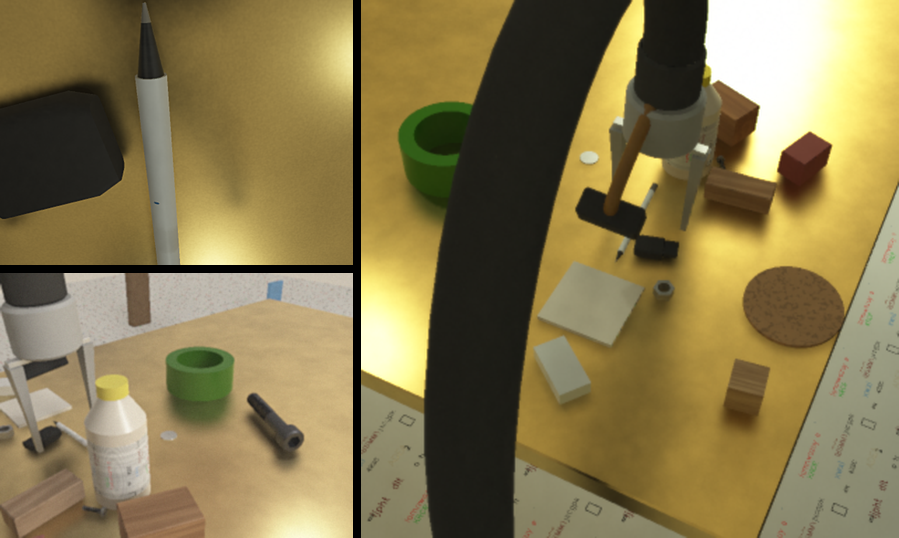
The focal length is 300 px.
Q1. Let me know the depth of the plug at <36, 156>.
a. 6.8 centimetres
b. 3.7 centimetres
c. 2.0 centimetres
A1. a. 6.8 centimetres

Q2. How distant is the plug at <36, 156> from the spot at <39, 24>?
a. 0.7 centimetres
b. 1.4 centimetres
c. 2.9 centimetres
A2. c. 2.9 centimetres

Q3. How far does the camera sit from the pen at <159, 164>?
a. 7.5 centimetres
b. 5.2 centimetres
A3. a. 7.5 centimetres

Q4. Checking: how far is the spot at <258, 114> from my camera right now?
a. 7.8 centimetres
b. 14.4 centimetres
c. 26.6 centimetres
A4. a. 7.8 centimetres

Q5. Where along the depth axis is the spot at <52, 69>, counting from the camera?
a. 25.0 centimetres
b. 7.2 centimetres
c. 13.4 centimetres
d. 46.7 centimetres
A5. b. 7.2 centimetres

